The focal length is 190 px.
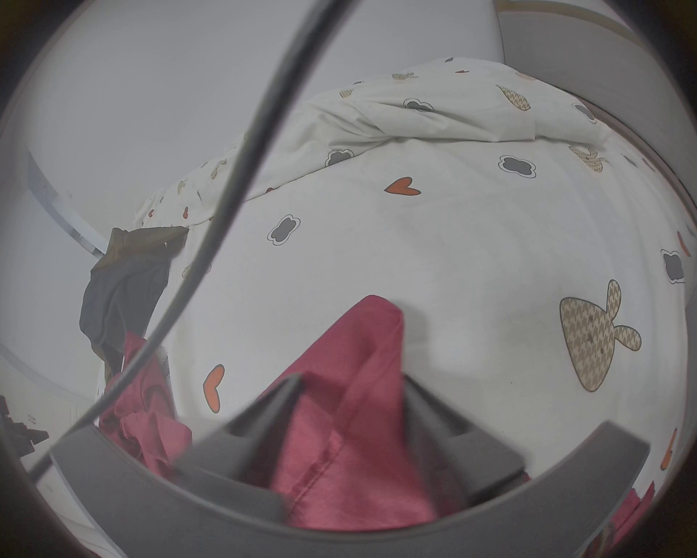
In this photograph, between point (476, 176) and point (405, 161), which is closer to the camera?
point (476, 176)

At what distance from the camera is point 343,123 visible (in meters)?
0.231

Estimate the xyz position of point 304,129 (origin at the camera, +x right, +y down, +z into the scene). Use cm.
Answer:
(-7.0, -24.0, 24.9)

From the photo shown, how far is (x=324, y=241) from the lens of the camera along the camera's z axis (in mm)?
176

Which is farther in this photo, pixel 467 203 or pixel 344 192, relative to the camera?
pixel 344 192

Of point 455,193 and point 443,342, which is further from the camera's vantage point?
point 455,193

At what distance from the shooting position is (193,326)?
19.0cm

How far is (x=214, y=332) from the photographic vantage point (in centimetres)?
17.1

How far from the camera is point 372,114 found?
21.1 centimetres

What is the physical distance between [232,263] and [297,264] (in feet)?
0.379

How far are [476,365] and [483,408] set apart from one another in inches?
0.94

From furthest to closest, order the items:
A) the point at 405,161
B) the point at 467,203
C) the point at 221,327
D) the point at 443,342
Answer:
1. the point at 405,161
2. the point at 221,327
3. the point at 467,203
4. the point at 443,342

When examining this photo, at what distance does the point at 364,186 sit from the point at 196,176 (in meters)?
0.658

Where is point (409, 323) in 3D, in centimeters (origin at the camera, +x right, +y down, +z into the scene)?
(3.8, 2.7, 11.1)

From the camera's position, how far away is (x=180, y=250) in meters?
0.363

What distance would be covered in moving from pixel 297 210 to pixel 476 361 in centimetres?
23.5

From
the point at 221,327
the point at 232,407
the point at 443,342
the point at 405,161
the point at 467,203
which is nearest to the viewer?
the point at 443,342

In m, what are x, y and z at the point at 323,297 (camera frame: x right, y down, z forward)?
(-0.019, 0.014, 0.144)

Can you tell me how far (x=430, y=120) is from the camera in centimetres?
18.7

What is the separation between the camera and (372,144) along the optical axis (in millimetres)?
252

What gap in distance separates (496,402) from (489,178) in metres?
0.191

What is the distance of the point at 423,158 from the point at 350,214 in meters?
0.122

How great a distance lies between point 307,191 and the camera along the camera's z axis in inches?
9.75
